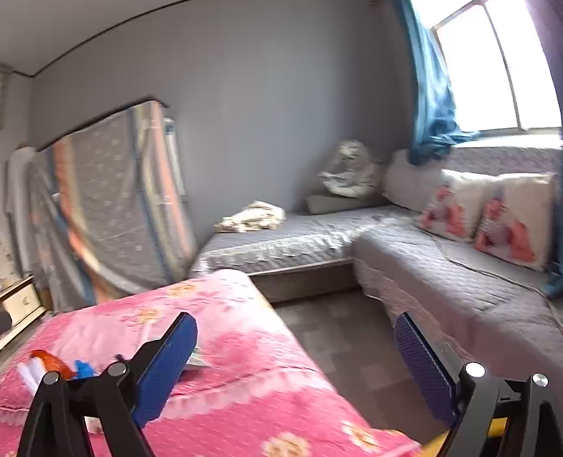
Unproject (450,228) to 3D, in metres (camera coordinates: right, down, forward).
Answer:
(0.823, -0.007, 1.108)

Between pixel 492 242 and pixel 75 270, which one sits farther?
pixel 75 270

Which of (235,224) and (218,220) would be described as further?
(218,220)

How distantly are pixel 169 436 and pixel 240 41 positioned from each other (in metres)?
2.849

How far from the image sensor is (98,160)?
175.7cm

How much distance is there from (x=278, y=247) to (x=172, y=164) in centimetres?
121.9

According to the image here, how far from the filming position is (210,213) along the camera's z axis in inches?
94.75

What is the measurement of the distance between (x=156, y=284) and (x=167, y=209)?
61.7 cm

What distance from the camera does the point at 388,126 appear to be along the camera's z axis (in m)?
2.383

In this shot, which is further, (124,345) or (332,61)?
(332,61)

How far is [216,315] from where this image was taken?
0.514 m

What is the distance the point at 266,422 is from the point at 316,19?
3.090 m

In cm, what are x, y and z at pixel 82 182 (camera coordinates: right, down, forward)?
(-171.0, -41.4, 177.2)

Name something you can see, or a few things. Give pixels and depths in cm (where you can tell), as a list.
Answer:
- narrow floor strip (349, 349): 112.3 cm
- trash (55, 365)

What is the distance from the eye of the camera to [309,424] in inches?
9.12

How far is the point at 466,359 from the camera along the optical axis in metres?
0.517

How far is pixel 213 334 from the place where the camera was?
44.4 centimetres

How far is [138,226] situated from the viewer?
1.883 m
